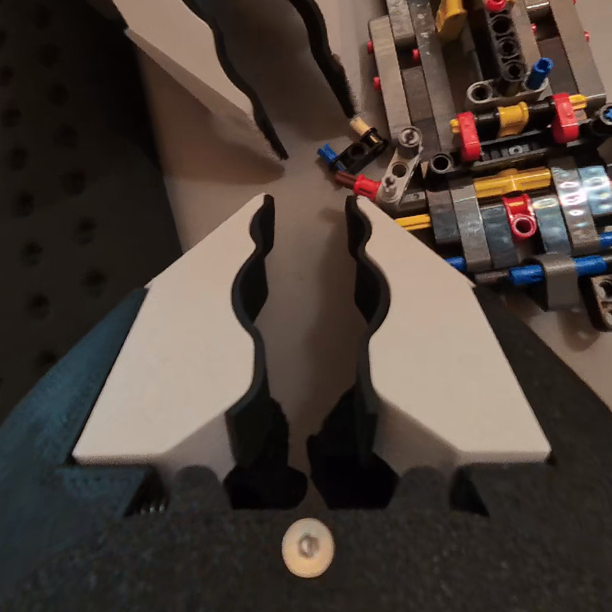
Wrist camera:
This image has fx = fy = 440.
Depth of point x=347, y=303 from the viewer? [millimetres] approx. 157mm
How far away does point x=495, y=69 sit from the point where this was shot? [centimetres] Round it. approx. 12cm
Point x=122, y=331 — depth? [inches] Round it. approx. 3in
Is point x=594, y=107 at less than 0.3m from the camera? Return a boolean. true
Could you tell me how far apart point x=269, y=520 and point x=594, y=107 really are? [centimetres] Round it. approx. 16cm
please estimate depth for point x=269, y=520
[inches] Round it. approx. 2in
